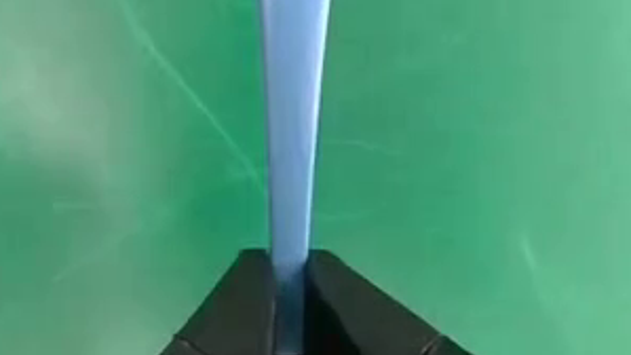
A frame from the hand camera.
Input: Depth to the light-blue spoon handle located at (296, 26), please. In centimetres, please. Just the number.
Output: 9.0
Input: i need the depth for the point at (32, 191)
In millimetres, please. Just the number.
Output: 133
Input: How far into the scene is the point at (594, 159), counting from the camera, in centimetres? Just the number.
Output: 15.3
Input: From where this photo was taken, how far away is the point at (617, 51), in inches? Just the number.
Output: 5.9
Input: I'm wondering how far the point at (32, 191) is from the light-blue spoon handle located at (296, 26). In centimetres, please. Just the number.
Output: 7.3
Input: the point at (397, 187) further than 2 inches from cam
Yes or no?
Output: Yes
